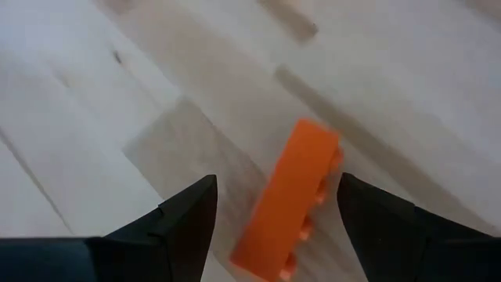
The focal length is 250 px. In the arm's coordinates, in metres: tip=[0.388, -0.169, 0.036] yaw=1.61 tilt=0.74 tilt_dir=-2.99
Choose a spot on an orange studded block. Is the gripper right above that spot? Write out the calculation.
Orange studded block: pixel (280, 224)
Going straight down, the gripper lands at: (276, 189)
Gap right in the image ≈ 0.001 m
Gap up in the image ≈ -0.015 m
Image right, in the arm's axes = (cos(yaw), sin(yaw)) = (cos(1.61), sin(1.61)) = (-0.039, 0.999)
Image up, in the arm's axes = (-sin(yaw), cos(yaw)) = (-0.999, -0.039)
Move = gap right * image right + gap up * image up = 0.001 * (-0.039, 0.999) + (-0.015) * (-0.999, -0.039) = (0.015, 0.002) m
Goal = tip + move = (0.388, -0.169) + (0.015, 0.002) = (0.403, -0.167) m
Length of the move = sqrt(0.015^2 + 0.002^2) = 0.015 m
Lined up (within 0.02 m)? 0.015 < 0.02, so yes
